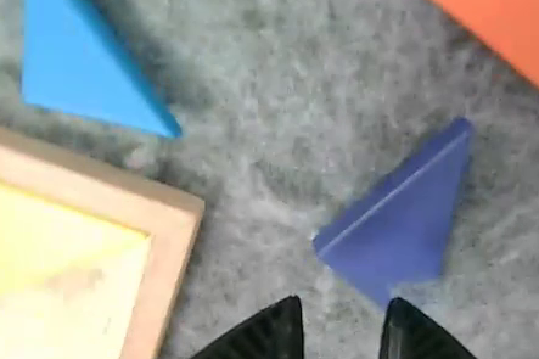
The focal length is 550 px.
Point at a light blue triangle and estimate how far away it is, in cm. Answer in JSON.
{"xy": [80, 72], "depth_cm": 11.9}
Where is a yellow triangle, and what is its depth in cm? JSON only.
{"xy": [12, 239], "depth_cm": 14.4}
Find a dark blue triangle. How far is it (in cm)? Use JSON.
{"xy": [388, 241], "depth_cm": 14.5}
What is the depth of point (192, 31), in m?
0.125
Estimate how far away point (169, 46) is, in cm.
12.7
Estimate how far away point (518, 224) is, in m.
0.148
